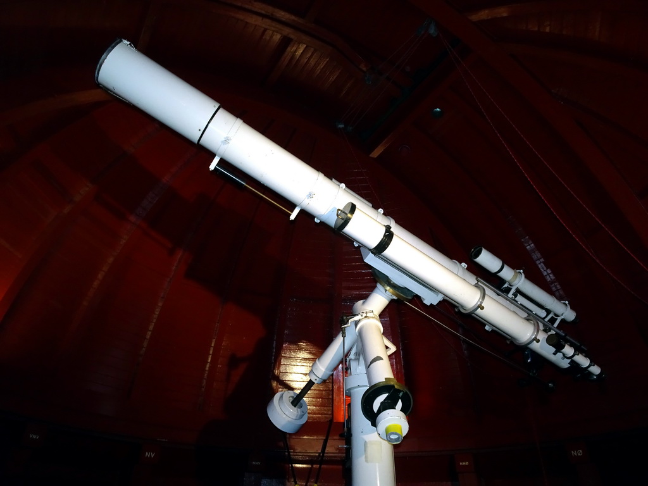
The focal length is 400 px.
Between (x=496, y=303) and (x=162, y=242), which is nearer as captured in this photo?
(x=496, y=303)

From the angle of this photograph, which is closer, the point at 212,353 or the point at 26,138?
the point at 26,138

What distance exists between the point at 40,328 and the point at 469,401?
6.97 meters

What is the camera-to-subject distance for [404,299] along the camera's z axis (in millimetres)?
4684

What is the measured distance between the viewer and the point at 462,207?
25.9 ft

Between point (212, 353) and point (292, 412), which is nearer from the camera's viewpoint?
point (292, 412)

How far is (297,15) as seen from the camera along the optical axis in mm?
6070

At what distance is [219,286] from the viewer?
7660 mm

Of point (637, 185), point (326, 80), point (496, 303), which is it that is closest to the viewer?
point (496, 303)

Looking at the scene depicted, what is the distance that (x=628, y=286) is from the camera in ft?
20.7

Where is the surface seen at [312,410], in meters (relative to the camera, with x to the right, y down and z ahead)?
(-0.21, 3.02, 7.27)

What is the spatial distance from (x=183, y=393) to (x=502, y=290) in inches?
207

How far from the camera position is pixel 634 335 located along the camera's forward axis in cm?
621

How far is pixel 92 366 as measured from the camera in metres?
6.02

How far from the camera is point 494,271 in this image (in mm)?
5340

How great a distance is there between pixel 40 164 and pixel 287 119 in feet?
12.4

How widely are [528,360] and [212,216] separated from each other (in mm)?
5734

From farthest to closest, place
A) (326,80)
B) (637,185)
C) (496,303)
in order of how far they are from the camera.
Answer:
(326,80) → (637,185) → (496,303)

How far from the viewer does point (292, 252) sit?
27.0ft

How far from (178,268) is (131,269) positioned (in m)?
0.80

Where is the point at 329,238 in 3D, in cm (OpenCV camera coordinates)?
(11, -10, 855)

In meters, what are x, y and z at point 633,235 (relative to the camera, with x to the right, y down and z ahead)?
(4.65, -0.12, 6.06)

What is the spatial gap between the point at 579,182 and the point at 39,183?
321 inches
